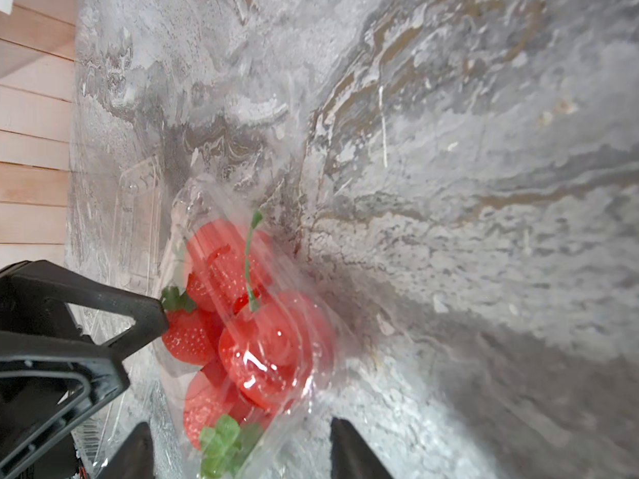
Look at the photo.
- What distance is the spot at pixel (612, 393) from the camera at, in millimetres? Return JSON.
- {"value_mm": 90}
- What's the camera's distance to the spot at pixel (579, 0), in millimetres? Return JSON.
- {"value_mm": 95}
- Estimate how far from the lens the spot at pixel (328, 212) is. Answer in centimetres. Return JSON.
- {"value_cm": 14.2}
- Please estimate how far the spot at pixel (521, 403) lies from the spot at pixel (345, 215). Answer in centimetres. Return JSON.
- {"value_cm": 7.3}
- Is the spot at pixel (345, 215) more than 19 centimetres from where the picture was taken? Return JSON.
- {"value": false}
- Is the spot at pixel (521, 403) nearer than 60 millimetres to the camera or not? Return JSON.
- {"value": false}
